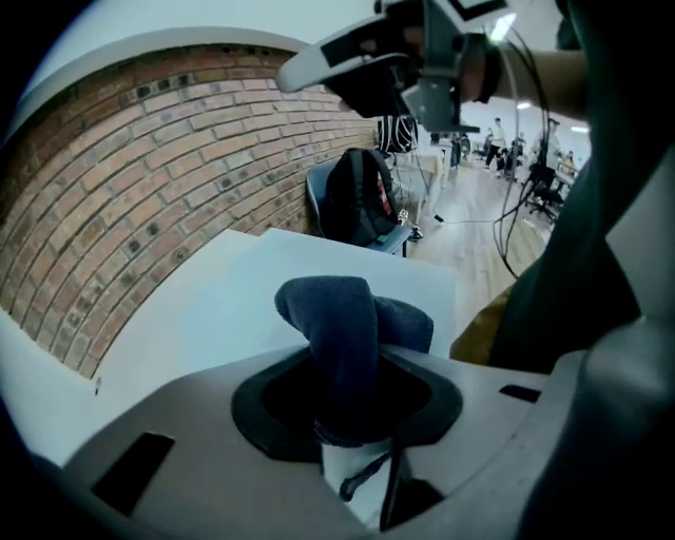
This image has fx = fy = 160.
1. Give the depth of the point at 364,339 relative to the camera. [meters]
around 0.086 meters
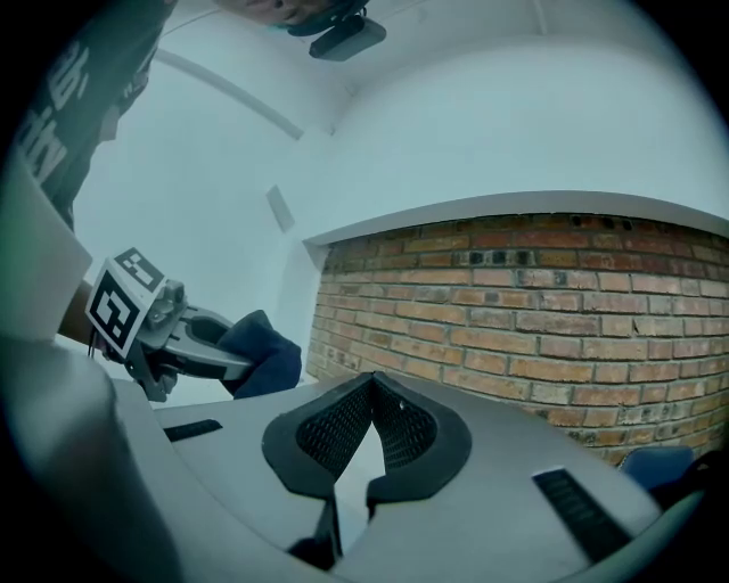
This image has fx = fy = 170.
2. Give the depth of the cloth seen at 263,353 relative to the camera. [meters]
around 0.172 meters
